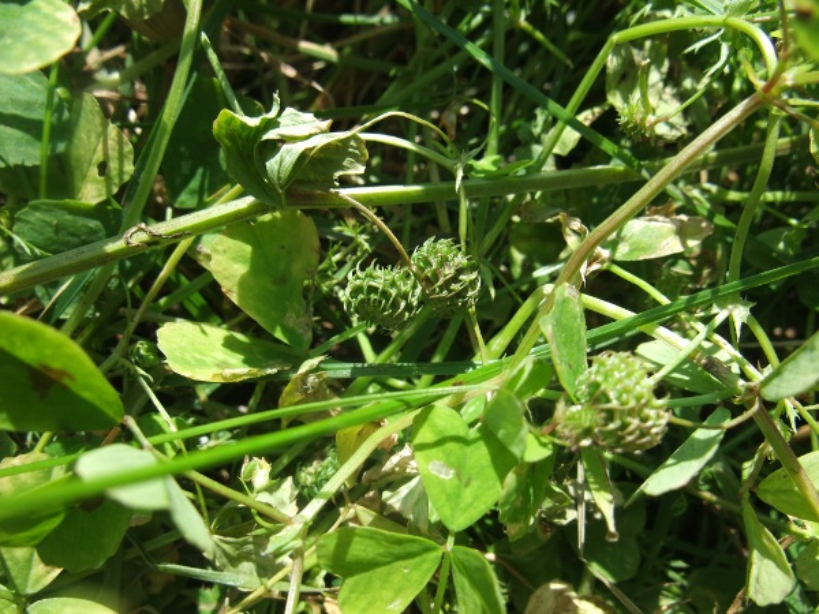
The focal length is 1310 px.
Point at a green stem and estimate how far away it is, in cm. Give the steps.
Pixel: (638, 206)
Endpoints: (515, 362), (752, 94)
Size in pixels = √((752 − 515)² + (362 − 94)²) = 358 px
Real size ≈ 2.8 cm
Depth = focal length × real size / size in pixels = 1310 × 2.8 / 358 = 10.2 cm
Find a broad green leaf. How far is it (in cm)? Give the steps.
Pixel: (220, 354)
Endpoints: (159, 344), (298, 363)
Size in pixels = √((298 − 159)² + (363 − 344)²) = 140 px
Real size ≈ 1.2 cm
Depth = focal length × real size / size in pixels = 1310 × 1.2 / 140 = 11.2 cm
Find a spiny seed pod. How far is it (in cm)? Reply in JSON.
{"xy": [613, 407], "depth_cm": 9.5}
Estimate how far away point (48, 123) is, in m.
0.12
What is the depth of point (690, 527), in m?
0.13
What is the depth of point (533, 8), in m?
0.14
